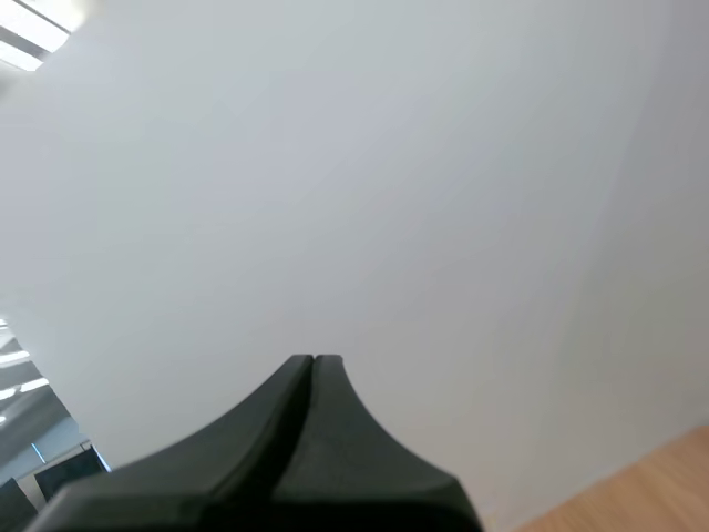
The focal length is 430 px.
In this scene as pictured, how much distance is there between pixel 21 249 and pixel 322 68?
436 millimetres

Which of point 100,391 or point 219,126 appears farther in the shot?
point 100,391

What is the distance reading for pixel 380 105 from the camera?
460 mm

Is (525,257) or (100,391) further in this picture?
(100,391)

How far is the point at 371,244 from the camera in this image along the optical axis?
18.62 inches

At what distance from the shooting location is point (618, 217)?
1.422 ft

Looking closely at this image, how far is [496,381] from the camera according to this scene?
0.465m

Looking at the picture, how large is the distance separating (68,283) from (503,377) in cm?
53.1

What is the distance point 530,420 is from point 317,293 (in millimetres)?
270

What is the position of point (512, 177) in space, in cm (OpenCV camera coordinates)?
(15.5, -9.0, 44.6)

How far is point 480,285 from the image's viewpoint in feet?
1.507

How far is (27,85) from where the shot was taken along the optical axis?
1.682ft

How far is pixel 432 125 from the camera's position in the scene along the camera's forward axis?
0.454m

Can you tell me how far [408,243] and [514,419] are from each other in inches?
8.80

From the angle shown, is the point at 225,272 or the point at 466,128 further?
the point at 225,272

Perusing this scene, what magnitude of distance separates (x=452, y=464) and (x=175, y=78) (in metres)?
0.538

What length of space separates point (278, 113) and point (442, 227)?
0.219 m

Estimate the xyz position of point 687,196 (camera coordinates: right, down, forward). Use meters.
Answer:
(0.322, -0.068, 0.422)

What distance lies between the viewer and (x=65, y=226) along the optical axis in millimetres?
523

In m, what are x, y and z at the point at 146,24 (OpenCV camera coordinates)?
(-0.246, -0.274, 0.487)

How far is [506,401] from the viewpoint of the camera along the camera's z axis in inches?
18.31
